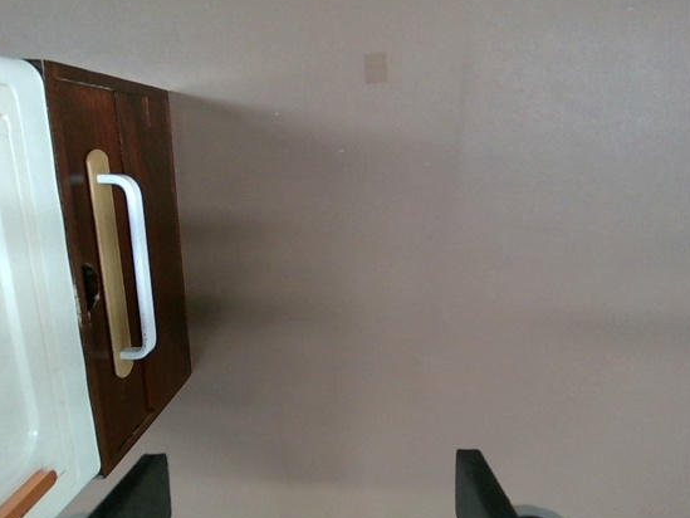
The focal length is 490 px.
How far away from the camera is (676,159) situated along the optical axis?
514 millimetres

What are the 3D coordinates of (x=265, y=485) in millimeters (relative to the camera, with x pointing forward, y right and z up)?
(661, -110, -315)

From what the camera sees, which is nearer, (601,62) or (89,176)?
(89,176)

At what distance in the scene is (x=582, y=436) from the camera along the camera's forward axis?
601mm

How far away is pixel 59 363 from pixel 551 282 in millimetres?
496

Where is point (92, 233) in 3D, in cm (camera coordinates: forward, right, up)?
(41.1, -21.3, 2.2)

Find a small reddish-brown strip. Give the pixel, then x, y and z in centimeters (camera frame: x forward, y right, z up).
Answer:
(10,514), at (31.3, -22.0, -16.8)

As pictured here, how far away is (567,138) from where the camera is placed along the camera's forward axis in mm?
519

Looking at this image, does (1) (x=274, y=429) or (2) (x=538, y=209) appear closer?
(2) (x=538, y=209)

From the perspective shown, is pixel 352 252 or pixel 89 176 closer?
pixel 89 176

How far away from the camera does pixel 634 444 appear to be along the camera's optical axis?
23.54 inches

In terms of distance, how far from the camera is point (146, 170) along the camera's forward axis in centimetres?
50.0

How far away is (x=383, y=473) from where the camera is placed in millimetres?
640

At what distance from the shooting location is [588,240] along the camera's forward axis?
542 millimetres

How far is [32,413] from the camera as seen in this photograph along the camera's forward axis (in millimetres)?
343

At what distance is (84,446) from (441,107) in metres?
0.47

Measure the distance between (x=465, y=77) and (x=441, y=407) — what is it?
0.39 metres

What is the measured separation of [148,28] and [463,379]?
53.6cm
